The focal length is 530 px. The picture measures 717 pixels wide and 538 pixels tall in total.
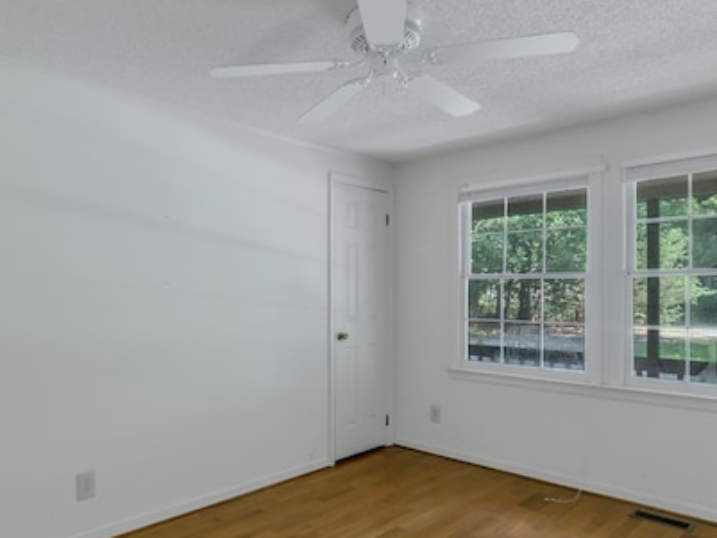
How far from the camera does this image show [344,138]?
3894 mm

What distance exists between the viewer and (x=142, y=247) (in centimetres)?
295

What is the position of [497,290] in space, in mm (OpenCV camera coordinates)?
(1060, 180, 4222)

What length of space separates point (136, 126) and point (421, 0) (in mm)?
1727

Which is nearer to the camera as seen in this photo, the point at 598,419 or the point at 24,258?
the point at 24,258

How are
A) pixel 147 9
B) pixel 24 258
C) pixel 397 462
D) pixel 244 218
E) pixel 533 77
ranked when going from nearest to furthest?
pixel 147 9 < pixel 24 258 < pixel 533 77 < pixel 244 218 < pixel 397 462

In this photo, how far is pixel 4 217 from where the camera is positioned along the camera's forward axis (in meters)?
2.42

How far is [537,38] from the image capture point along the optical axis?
6.10ft

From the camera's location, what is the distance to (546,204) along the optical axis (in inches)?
158

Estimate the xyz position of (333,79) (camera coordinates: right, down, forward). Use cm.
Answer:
(-15, -98, 283)

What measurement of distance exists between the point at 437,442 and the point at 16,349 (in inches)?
126

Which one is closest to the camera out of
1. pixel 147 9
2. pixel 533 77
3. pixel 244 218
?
pixel 147 9

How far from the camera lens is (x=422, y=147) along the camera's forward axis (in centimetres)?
423

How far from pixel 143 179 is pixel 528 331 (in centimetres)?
288

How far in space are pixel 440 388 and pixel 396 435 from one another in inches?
25.2

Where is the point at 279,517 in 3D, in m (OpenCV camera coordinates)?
(-0.48, 1.50, 3.05)

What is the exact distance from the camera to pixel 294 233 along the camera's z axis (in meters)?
3.84

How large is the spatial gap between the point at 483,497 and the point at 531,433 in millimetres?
688

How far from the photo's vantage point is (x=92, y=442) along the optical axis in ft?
8.71

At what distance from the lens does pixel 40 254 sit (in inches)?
99.5

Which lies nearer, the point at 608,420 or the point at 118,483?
the point at 118,483

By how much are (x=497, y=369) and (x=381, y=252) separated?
53.4 inches
